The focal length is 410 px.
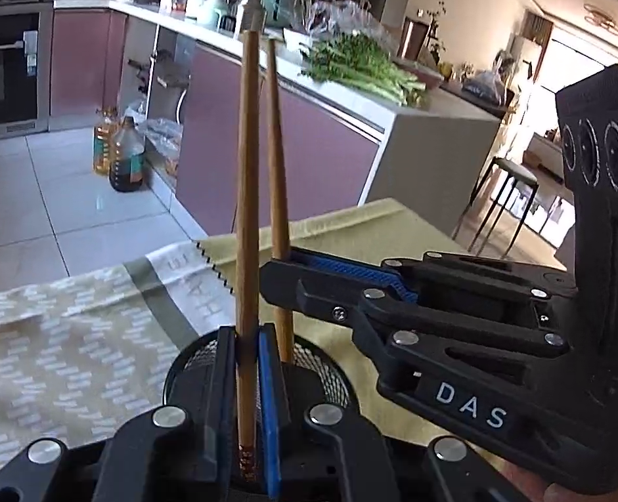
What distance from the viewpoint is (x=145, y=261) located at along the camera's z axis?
34.5cm

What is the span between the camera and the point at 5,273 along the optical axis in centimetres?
111.7

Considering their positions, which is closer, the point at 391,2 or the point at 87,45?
the point at 87,45

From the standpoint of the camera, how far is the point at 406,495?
0.070m

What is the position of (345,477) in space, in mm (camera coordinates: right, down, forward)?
(8, 41, 65)

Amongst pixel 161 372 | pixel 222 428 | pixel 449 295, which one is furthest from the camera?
pixel 161 372

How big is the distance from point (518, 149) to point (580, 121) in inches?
231.86

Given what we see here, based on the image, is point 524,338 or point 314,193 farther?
point 314,193

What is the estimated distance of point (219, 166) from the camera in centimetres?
127.9

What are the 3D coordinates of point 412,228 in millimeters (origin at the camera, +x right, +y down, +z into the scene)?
(144, -30, 552)

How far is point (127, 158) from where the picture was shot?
1644 millimetres

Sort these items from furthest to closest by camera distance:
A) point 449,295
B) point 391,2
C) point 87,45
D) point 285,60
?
point 391,2 → point 87,45 → point 285,60 → point 449,295

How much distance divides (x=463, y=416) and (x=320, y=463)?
4.0 centimetres

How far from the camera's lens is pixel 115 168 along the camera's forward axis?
5.409 ft

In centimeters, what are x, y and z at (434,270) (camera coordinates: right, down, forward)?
(5.2, 0.8, 16.2)

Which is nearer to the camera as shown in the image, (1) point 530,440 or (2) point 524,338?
(1) point 530,440

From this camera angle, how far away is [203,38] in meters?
1.138

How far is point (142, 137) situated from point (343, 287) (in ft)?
5.761

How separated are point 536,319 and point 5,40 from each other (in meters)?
2.372

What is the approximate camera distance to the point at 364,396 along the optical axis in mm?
309

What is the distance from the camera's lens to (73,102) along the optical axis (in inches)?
77.22

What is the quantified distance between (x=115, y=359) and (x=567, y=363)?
277mm

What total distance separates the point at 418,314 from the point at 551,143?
4996 mm
